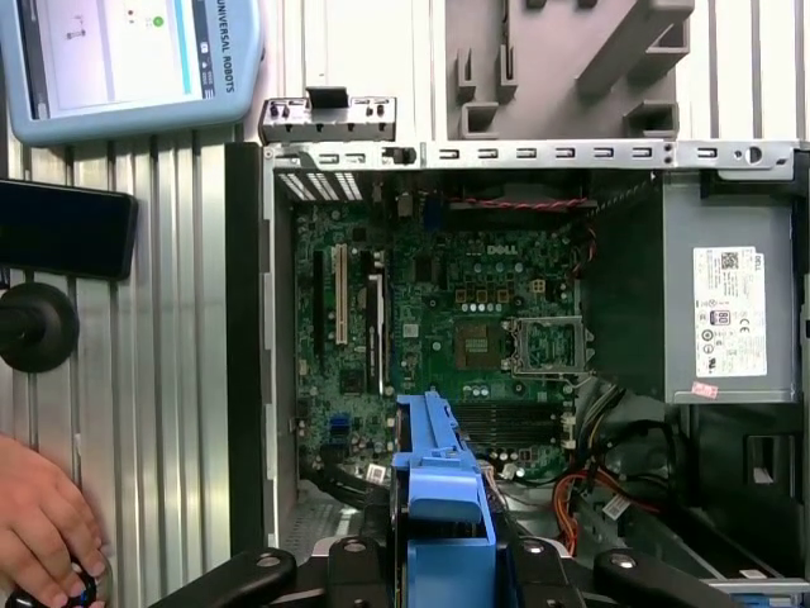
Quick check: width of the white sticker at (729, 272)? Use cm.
4.2cm
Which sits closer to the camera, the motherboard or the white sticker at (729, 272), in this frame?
the white sticker
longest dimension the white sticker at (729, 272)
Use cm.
7.8cm
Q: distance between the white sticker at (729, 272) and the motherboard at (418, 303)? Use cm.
23.2cm
